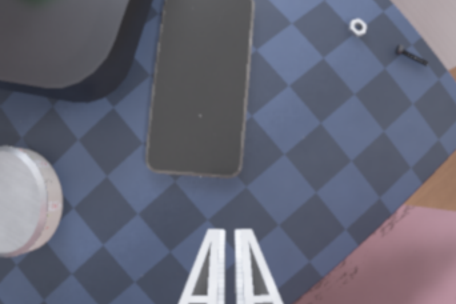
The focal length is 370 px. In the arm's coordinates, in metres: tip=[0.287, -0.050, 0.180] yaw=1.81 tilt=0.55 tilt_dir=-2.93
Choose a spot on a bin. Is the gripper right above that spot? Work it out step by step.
Bin: pixel (27, 22)
Spot straight below the gripper: (226, 210)
Gap right in the picture ≈ -0.174 m
Gap up in the picture ≈ 0.166 m
Picture right, in the arm's axes = (cos(yaw), sin(yaw)) = (cos(1.81), sin(1.81)) = (-0.237, 0.972)
Picture up, in the arm's axes = (-sin(yaw), cos(yaw)) = (-0.972, -0.237)
Move = gap right × picture right + gap up × picture up = -0.174 × (-0.237, 0.972) + 0.166 × (-0.972, -0.237) = (-0.120, -0.208) m
Goal = tip + move = (0.287, -0.050) + (-0.120, -0.208) = (0.167, -0.258) m
Distance to move = √((-0.120)² + (-0.208)²) = 0.240 m
Lined up (within 0.02 m)? 0.240 ≥ 0.02, so no
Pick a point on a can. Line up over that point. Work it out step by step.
Can: pixel (11, 200)
Spot straight below the gripper: (226, 210)
Gap right in the picture ≈ -0.160 m
Gap up in the picture ≈ 0.011 m
Picture right, in the arm's axes = (cos(yaw), sin(yaw)) = (cos(1.81), sin(1.81)) = (-0.237, 0.972)
Picture up, in the arm's axes = (-sin(yaw), cos(yaw)) = (-0.972, -0.237)
Move = gap right × picture right + gap up × picture up = -0.160 × (-0.237, 0.972) + 0.011 × (-0.972, -0.237) = (0.027, -0.158) m
Goal = tip + move = (0.287, -0.050) + (0.027, -0.158) = (0.314, -0.208) m
Distance to move = √(0.027² + (-0.158)²) = 0.160 m
Lined up to begin with (within 0.02 m)? 0.160 ≥ 0.02, so no
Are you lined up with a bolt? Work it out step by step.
Bolt: pixel (410, 55)
Spot straight below the gripper: (226, 210)
Gap right in the picture ≈ 0.155 m
Gap up in the picture ≈ 0.127 m
Picture right, in the arm's axes = (cos(yaw), sin(yaw)) = (cos(1.81), sin(1.81)) = (-0.237, 0.972)
Picture up, in the arm's axes = (-sin(yaw), cos(yaw)) = (-0.972, -0.237)
Move = gap right × picture right + gap up × picture up = 0.155 × (-0.237, 0.972) + 0.127 × (-0.972, -0.237) = (-0.160, 0.121) m
Goal = tip + move = (0.287, -0.050) + (-0.160, 0.121) = (0.127, 0.071) m
Distance to move = √((-0.160)² + 0.121²) = 0.201 m
Lined up (within 0.02 m)? 0.201 ≥ 0.02, so no
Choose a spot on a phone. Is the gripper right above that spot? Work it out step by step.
Phone: pixel (200, 84)
Spot straight below the gripper: (226, 210)
Gap right in the picture ≈ -0.018 m
Gap up in the picture ≈ 0.095 m
Picture right, in the arm's axes = (cos(yaw), sin(yaw)) = (cos(1.81), sin(1.81)) = (-0.237, 0.972)
Picture up, in the arm's axes = (-sin(yaw), cos(yaw)) = (-0.972, -0.237)
Move = gap right × picture right + gap up × picture up = -0.018 × (-0.237, 0.972) + 0.095 × (-0.972, -0.237) = (-0.088, -0.040) m
Goal = tip + move = (0.287, -0.050) + (-0.088, -0.040) = (0.199, -0.090) m
Distance to move = √((-0.088)² + (-0.040)²) = 0.097 m
Lined up (within 0.02 m)? 0.097 ≥ 0.02, so no
